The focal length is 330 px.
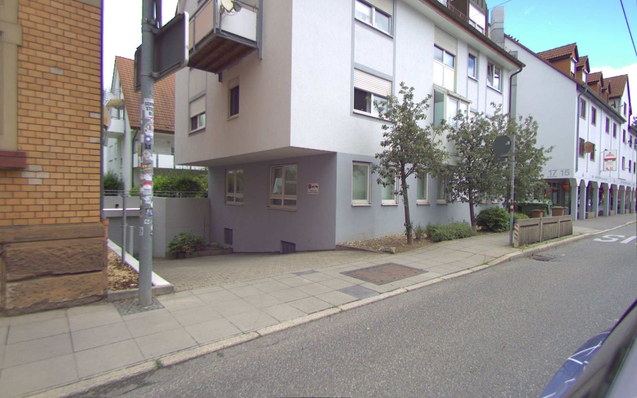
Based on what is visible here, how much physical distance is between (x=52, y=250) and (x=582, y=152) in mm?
29843

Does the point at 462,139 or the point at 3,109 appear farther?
the point at 462,139

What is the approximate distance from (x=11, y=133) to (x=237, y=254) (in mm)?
9249

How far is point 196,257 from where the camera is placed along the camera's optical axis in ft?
46.2

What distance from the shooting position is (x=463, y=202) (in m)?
15.1

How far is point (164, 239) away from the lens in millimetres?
16145

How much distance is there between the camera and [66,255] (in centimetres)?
409

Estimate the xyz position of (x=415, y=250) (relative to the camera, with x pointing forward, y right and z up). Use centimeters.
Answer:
(893, 275, -144)

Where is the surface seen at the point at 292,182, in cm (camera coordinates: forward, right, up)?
(1253, -82, 47)

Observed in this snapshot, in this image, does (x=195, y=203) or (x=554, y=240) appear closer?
(x=554, y=240)

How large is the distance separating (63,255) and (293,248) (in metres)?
8.12

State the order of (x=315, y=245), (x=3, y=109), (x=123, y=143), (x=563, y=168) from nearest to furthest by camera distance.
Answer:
(x=3, y=109) → (x=315, y=245) → (x=563, y=168) → (x=123, y=143)

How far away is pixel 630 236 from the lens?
1354cm

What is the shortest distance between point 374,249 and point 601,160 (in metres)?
28.9

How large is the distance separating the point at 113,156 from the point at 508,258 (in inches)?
1297

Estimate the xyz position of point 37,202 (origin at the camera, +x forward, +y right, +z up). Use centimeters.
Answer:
(398, -334, -8)

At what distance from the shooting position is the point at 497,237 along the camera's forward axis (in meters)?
11.1

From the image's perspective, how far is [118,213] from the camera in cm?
1711

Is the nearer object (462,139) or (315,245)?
(315,245)

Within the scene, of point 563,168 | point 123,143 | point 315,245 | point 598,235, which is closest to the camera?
point 315,245

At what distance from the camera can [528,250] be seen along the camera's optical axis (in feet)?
29.9

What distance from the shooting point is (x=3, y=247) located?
12.3 ft

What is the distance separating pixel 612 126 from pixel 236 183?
33785 millimetres
